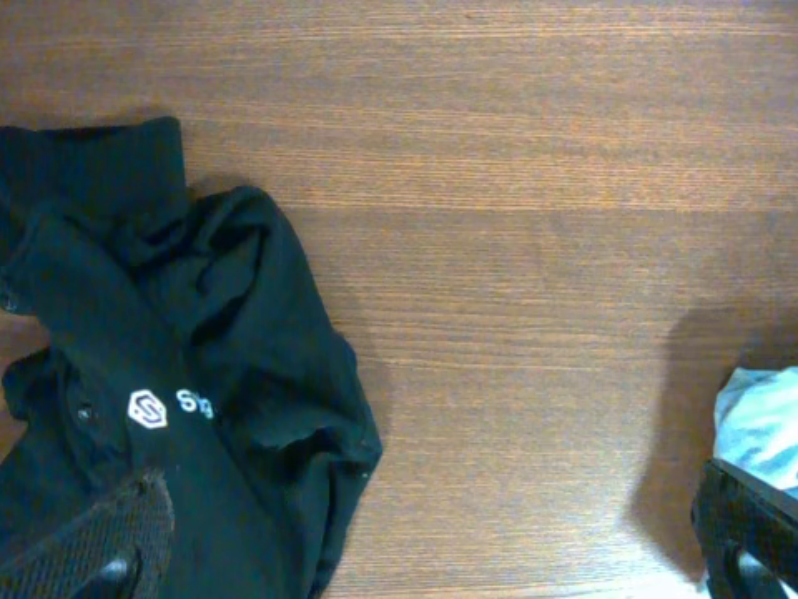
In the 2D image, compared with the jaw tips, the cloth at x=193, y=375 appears higher.
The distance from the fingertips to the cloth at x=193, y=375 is 9.5 inches.
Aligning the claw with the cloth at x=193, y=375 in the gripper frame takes 5.3 inches left and 3.8 inches down.
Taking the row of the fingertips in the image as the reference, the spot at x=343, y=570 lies below it.
